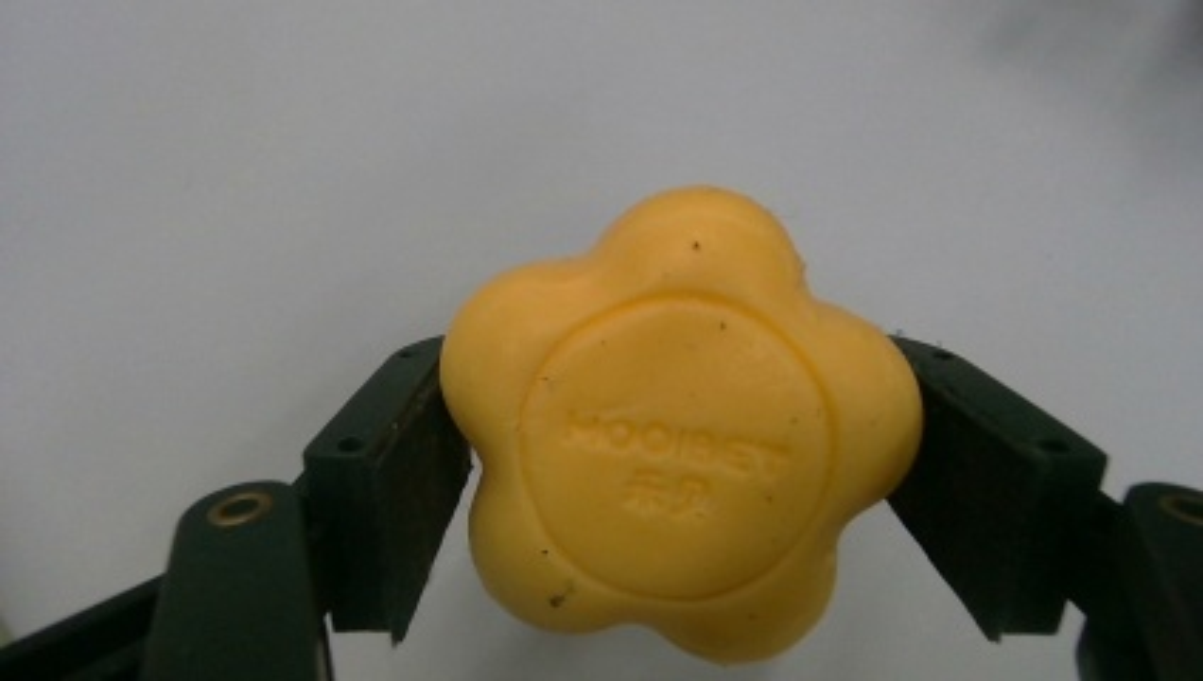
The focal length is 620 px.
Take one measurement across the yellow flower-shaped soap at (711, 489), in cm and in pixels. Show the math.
Real size ≈ 5.6 cm
Edge pixels: (510, 274), (822, 608)
Size in pixels = √((822 − 510)² + (608 − 274)²) = 457 px
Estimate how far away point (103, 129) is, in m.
0.191
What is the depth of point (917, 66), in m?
0.199
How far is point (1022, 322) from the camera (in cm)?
16.2
